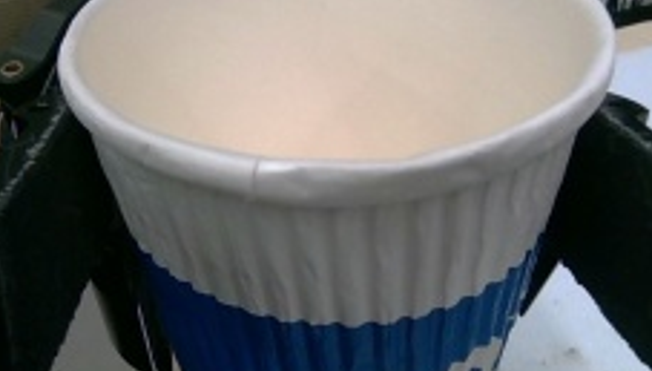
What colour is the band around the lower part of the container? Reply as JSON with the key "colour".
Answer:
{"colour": "blue"}
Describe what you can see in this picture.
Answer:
A ribbed paper cup with a rolled rim fills most of the view, with dark gripper-like parts on either side of it.
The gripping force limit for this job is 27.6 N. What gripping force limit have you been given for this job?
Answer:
The gripping force limit is 27.6 N.
Is the surface at (90, 38) nearer the camera than the surface at (581, 358) is?
Answer:
yep
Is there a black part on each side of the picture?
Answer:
Yes, there are black parts on both the left and right sides.
Which is the more distant of the surface at (328, 15) and the cup at (337, 202)?
Answer:
My answer is the surface at (328, 15).
